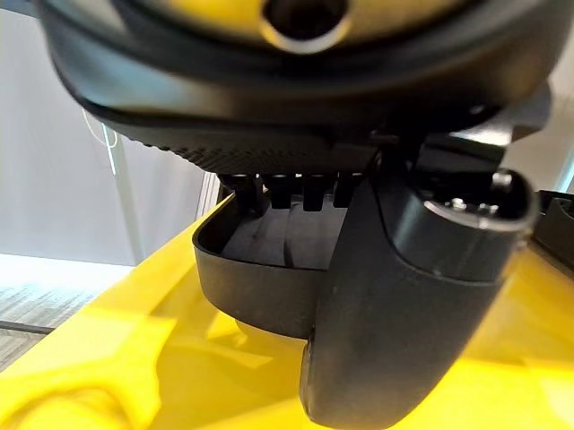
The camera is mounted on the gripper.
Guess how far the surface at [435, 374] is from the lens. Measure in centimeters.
7 centimeters
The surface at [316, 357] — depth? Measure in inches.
3 inches
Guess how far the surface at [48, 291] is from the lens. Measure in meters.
1.04 meters
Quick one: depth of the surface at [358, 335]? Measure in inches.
3 inches
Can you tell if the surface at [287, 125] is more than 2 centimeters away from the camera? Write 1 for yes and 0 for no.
1
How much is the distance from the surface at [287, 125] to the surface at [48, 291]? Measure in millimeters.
1403 millimeters
